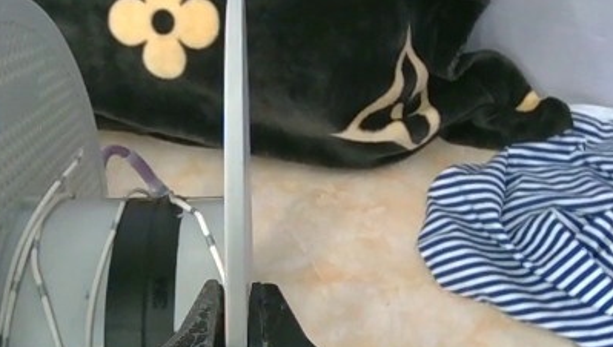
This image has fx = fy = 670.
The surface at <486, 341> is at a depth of 58.1 cm.
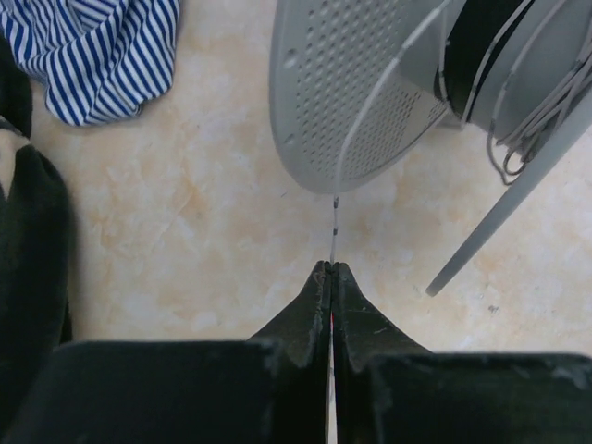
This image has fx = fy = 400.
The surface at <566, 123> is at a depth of 10.3 cm.
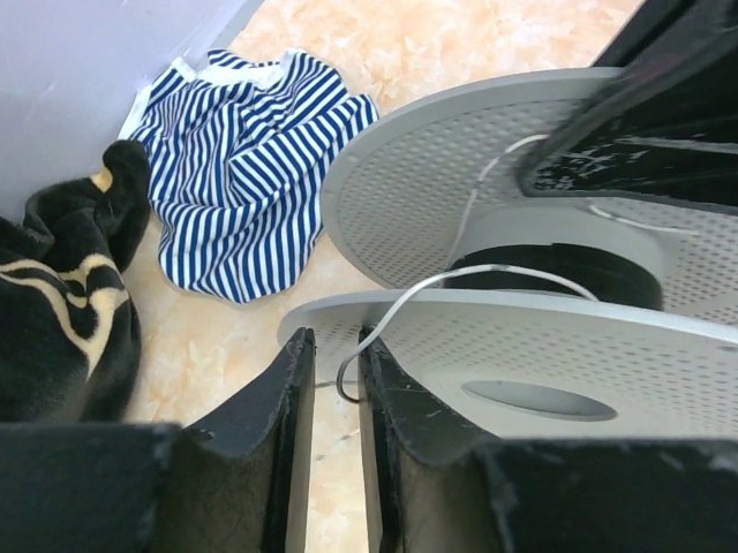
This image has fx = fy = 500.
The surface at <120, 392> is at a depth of 37.5 cm.
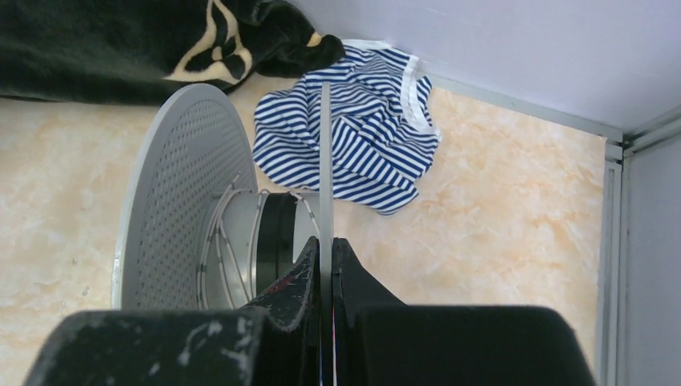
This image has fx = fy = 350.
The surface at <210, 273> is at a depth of 16.3 cm.
